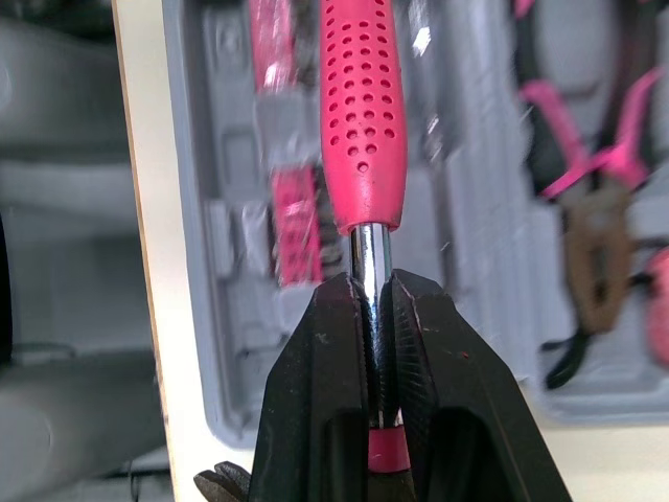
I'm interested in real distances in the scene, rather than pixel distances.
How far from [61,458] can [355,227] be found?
29.7 centimetres

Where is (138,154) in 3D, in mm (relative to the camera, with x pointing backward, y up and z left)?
(-182, 43, 88)

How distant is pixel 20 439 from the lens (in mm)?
259

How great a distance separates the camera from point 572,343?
0.160m

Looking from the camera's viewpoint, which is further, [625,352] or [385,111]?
[625,352]

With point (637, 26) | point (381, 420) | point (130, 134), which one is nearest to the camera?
point (381, 420)

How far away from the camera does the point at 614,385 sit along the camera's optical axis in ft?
0.522

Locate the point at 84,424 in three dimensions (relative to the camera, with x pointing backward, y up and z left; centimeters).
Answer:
(-28.7, -12.4, 17.9)

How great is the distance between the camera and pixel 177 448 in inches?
7.20

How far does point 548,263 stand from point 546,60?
0.080 m

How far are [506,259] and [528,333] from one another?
0.030 m

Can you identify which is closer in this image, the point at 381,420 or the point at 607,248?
the point at 381,420

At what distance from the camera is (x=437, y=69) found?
0.525ft

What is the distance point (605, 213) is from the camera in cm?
15.5

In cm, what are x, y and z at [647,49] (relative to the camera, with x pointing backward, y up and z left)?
(-15.2, 7.5, -11.7)

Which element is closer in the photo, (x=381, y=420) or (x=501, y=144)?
(x=381, y=420)

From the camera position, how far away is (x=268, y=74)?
6.41 inches

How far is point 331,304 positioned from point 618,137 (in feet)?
0.461

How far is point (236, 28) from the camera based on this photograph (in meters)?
0.172

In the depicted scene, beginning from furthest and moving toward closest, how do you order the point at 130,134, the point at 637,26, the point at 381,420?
the point at 130,134 > the point at 637,26 > the point at 381,420

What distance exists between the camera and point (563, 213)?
15.7cm

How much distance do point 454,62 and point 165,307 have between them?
0.159 metres

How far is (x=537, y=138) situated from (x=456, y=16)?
0.057m
